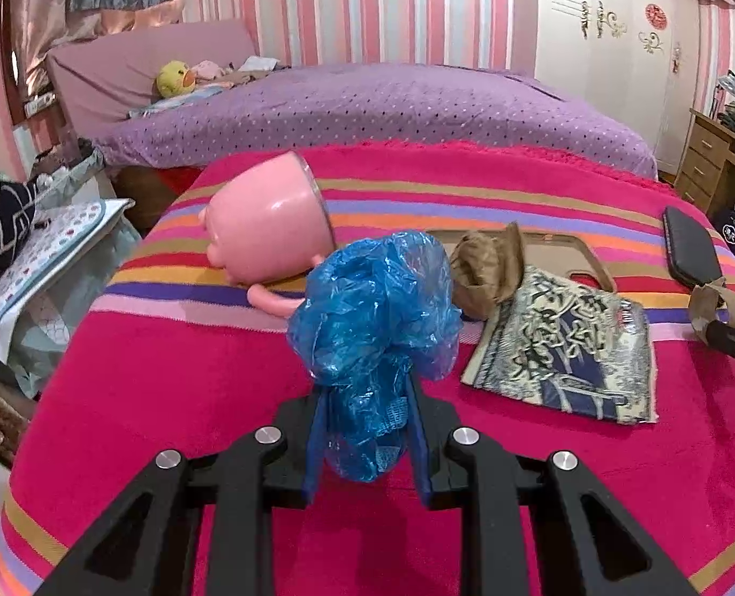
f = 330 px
Need the closer of pixel (x=378, y=231) and the blue plastic bag @ (x=377, y=322) to the camera. Reply in plain English.
Of pixel (x=378, y=231) and the blue plastic bag @ (x=377, y=322), the camera is closer to the blue plastic bag @ (x=377, y=322).
which one is more distant pixel (x=391, y=164) or pixel (x=91, y=270)
Reply in plain English.
Of pixel (x=391, y=164) and pixel (x=91, y=270), the one with the larger depth is pixel (x=91, y=270).
What distance separates pixel (x=139, y=404) from the camera? Reply in plain English.
Judging by eye, pixel (x=139, y=404) is 5.7 in from the camera.
Estimate how far from the lens pixel (x=500, y=66) is. Reply in plain English.
The scene depth at pixel (x=500, y=66) is 82.0 in.
Hey, which is nearer the camera, pixel (x=270, y=104) or pixel (x=564, y=294)? Reply in plain English.
Comparing pixel (x=270, y=104) and pixel (x=564, y=294), the smaller distance from the camera belongs to pixel (x=564, y=294).
